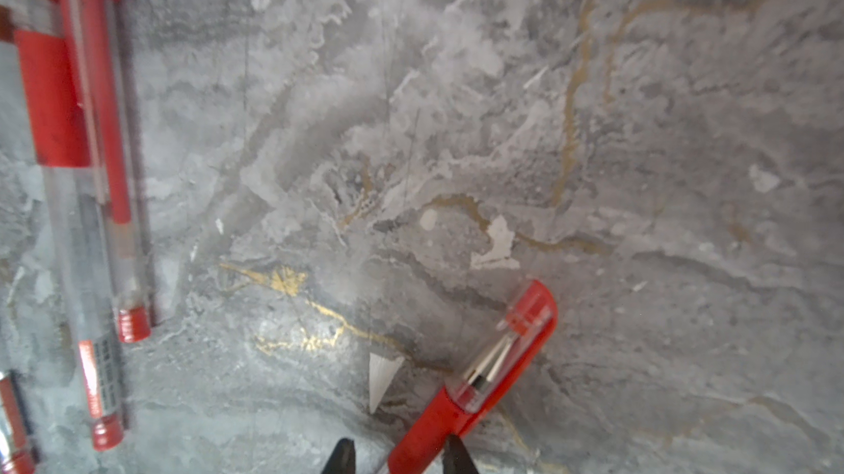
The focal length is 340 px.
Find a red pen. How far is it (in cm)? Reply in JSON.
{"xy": [479, 385], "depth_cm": 9.4}
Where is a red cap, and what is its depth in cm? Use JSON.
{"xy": [106, 429], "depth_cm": 11.1}
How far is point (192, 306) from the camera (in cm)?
10.5
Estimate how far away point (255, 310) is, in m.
0.103
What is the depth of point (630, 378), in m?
0.094
